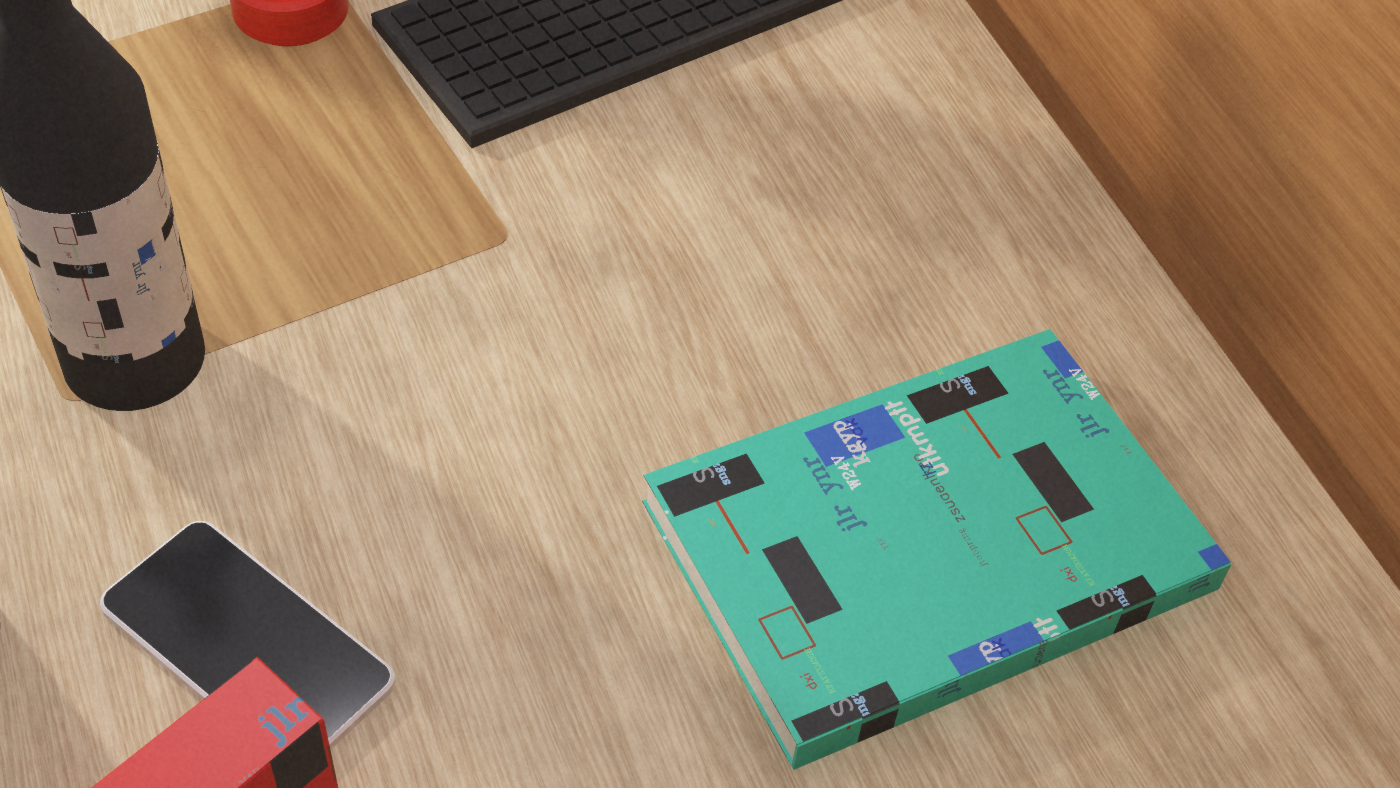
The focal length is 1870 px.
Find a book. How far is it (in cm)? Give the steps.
Position in the image: (927, 542)
Edges: (712, 625), (1138, 444)
Size in the image = sqrt((1138 - 712)**2 + (625 - 444)**2) = 463 px
True size ~ 25.0 cm
Depth = focal length * true size / size in the image = 1870 * 25.0 / 463 = 101.0 cm
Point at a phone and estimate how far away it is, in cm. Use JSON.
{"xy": [239, 619], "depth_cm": 91.2}
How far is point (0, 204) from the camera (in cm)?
108.6
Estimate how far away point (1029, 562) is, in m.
0.939
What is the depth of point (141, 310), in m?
0.945
